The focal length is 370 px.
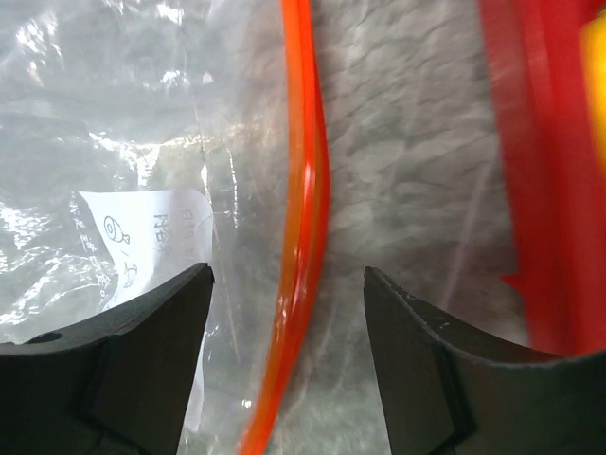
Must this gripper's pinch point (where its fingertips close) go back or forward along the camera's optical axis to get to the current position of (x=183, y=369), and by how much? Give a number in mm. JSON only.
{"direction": "back", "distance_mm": 33}

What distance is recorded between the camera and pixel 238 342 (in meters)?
0.200

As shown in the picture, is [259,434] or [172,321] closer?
[172,321]

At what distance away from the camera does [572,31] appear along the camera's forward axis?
93 mm

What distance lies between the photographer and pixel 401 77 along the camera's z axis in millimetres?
170

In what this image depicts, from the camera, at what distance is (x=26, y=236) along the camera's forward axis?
203 mm

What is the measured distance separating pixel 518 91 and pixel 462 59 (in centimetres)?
3.2

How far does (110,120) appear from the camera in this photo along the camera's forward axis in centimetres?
18.7

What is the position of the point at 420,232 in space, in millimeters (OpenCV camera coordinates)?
(58, 1, 181)

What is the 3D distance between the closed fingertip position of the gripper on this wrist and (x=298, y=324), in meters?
0.053

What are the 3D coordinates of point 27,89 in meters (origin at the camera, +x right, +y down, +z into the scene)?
(-0.141, -0.072, 0.189)

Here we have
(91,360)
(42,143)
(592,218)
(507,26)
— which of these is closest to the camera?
(91,360)

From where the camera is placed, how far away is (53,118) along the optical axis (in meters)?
0.190

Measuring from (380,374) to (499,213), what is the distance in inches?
4.08

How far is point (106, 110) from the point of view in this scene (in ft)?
0.613

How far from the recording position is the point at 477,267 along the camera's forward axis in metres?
0.181

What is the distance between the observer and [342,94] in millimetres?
174

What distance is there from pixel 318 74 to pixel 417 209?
7.9 cm

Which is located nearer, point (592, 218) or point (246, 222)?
point (592, 218)

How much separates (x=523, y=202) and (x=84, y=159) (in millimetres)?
213

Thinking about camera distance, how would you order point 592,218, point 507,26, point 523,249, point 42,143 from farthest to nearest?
point 42,143 → point 523,249 → point 507,26 → point 592,218

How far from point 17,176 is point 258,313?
149 mm

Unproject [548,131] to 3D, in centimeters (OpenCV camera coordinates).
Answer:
(6.6, -2.6, 9.7)

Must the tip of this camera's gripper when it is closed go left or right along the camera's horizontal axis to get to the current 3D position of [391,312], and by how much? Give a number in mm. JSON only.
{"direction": "right", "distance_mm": 32}

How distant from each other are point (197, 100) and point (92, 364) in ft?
0.475

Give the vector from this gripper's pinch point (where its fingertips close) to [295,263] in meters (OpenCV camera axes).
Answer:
(0.003, -0.001, 0.036)

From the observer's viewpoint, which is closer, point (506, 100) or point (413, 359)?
point (413, 359)
